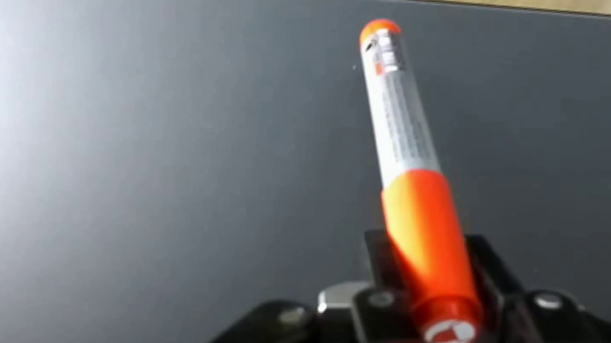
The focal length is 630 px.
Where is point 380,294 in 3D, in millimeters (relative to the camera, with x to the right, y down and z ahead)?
(15, 25, 127)

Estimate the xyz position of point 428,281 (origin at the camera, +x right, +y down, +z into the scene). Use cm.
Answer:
(2.9, 2.6, 14.4)

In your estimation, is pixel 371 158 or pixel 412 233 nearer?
pixel 412 233

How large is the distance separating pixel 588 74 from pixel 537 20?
1.27 inches

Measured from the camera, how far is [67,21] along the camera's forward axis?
11.64 inches

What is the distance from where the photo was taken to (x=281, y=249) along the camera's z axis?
0.292 m

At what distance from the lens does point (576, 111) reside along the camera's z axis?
27.4cm

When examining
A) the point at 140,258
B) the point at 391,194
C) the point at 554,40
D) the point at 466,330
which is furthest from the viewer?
the point at 140,258

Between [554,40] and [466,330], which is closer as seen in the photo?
[466,330]

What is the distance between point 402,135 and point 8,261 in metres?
0.218

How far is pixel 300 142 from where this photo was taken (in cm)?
28.8

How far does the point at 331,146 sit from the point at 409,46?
0.056 meters

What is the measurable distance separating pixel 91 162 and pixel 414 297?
202 millimetres

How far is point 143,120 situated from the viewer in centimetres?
29.5

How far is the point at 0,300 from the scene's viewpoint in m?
0.308

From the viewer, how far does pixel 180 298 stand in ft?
0.978

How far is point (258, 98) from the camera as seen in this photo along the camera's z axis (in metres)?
0.288

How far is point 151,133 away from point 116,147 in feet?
0.060

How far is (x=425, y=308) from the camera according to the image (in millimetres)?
141

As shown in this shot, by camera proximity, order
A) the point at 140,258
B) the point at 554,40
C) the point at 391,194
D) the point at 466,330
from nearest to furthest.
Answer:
the point at 466,330 → the point at 391,194 → the point at 554,40 → the point at 140,258

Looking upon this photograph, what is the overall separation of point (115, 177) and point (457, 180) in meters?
0.159

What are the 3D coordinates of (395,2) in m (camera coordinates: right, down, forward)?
(0.040, -0.074, 0.280)

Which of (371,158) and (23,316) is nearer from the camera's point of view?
(371,158)
